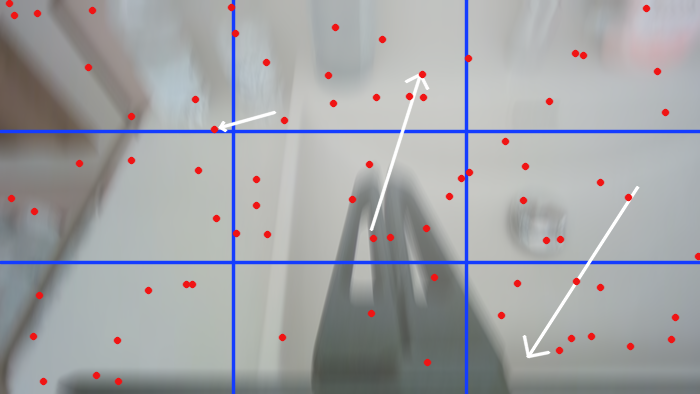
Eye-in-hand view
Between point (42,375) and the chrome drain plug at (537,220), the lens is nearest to point (42,375).
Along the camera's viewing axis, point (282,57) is 501 mm out.
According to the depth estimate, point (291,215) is 317 mm from the camera.
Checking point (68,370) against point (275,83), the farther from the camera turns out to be point (275,83).
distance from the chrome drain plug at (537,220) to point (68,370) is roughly 520 mm
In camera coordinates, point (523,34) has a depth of 433 mm.
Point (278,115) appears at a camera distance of 500 mm.
